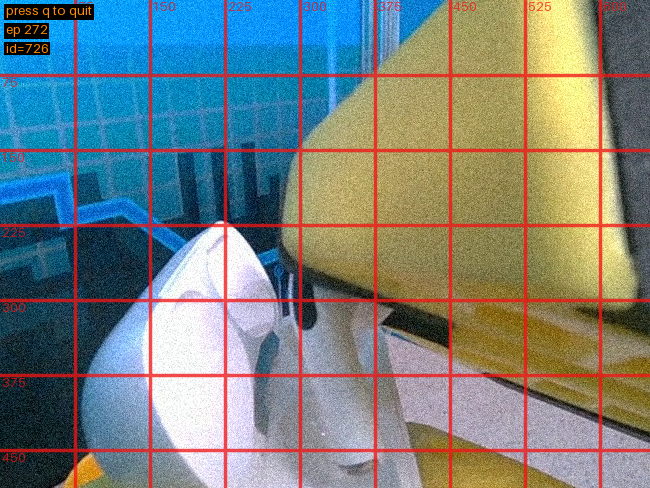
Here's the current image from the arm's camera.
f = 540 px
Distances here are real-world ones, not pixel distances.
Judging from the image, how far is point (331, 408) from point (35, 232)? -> 47.7 cm
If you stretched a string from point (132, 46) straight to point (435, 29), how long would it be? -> 51.9 cm
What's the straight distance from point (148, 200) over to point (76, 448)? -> 26.0 cm
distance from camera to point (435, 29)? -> 4.9 cm
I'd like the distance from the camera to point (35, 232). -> 46.5 cm
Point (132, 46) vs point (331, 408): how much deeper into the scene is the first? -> 44.0 cm
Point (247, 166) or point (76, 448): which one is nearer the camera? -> point (76, 448)
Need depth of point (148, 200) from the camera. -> 54.3 cm
